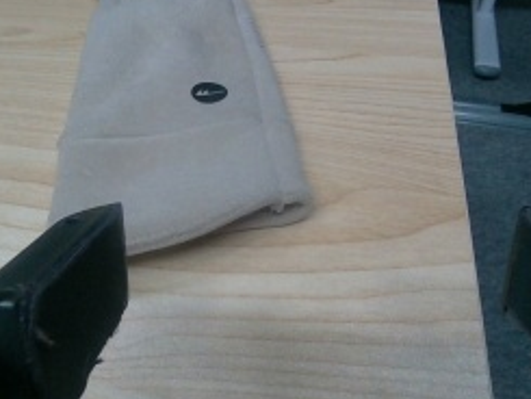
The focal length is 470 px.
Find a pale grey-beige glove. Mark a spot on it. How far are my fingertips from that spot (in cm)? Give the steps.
Where the fingertips would meet: pixel (305, 237), depth ≈ 11.2 cm
Pale grey-beige glove: pixel (178, 146), depth ≈ 18.0 cm
Ahead = object depth - fingertip depth = 18.0 - 11.2 = 6.8 cm
Right of the fingertips ≈ -4.3 cm
Down from the fingertips ≈ -3.1 cm
Straight-line distance = sqrt(ahead^2 + right^2 + down^2) = sqrt(6.8^2 + (-4.3)^2 + (-3.1)^2) = 8.6 cm
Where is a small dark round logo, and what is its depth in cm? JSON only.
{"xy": [209, 92], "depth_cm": 19.7}
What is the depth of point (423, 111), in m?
0.203
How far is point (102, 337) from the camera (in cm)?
8.4
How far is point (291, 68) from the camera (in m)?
0.228
